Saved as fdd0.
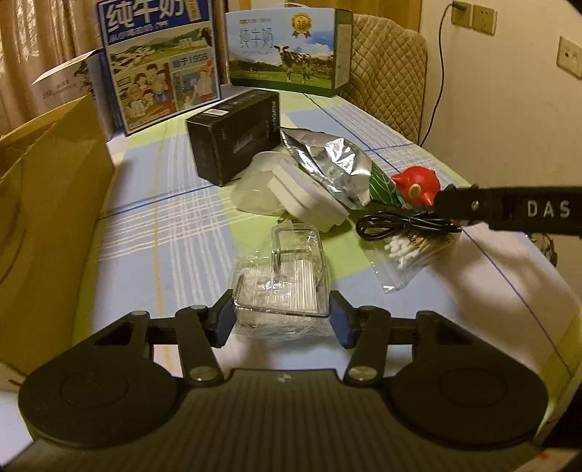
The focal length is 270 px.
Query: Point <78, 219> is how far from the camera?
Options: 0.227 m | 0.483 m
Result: 0.227 m
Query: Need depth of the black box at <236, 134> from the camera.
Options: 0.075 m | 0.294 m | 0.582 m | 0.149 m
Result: 0.294 m
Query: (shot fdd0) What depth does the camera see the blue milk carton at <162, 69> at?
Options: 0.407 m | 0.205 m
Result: 0.407 m
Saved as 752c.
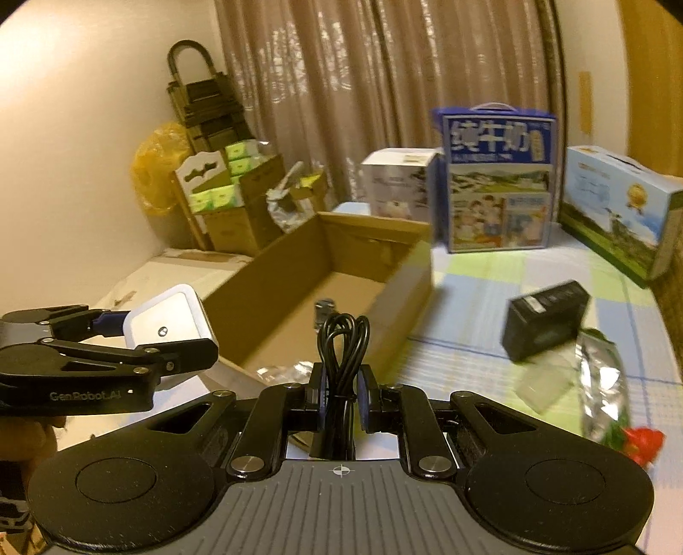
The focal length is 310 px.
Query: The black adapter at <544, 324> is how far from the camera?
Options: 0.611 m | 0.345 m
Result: 0.345 m
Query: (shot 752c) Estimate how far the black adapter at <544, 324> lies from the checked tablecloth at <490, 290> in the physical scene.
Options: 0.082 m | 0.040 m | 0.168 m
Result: 0.168 m
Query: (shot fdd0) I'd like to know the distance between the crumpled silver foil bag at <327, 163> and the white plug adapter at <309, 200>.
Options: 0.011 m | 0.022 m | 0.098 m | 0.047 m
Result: 0.098 m
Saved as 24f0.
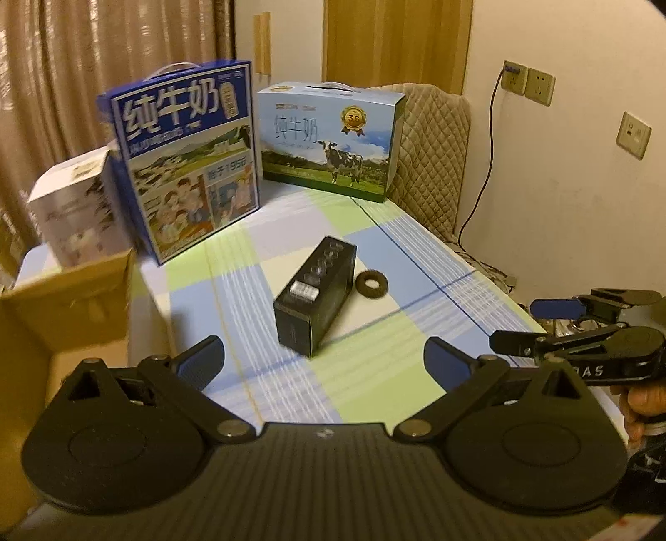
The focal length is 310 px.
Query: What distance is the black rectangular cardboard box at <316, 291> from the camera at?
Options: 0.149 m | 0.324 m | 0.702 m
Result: 0.324 m
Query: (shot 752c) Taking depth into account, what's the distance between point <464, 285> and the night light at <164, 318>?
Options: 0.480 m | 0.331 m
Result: 0.480 m
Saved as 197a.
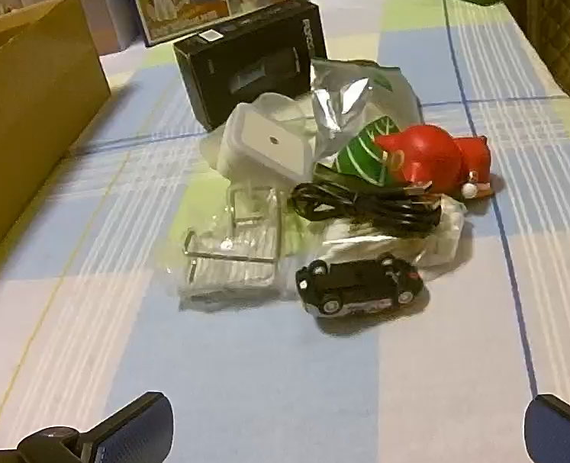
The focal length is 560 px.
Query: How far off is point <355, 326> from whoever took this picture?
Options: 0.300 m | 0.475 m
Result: 0.300 m
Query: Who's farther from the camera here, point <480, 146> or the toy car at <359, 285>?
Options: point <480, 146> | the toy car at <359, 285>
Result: point <480, 146>
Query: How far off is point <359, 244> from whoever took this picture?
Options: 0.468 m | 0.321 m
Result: 0.321 m
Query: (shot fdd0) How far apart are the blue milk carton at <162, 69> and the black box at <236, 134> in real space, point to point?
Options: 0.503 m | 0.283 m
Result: 0.283 m
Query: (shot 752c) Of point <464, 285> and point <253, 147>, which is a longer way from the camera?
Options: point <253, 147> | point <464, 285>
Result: point <253, 147>
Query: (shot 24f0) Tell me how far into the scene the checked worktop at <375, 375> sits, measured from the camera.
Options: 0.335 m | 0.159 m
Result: 0.335 m
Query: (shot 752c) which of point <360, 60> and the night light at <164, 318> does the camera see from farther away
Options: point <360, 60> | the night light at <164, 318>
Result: point <360, 60>
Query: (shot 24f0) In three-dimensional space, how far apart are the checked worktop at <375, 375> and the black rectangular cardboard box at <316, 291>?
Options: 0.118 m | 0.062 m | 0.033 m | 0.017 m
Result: 0.118 m
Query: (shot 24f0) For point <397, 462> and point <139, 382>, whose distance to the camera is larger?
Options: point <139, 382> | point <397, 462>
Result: point <139, 382>
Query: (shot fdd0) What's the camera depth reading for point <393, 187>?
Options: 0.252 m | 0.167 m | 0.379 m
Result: 0.252 m
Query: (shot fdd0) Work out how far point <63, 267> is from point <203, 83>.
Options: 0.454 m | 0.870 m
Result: 0.454 m
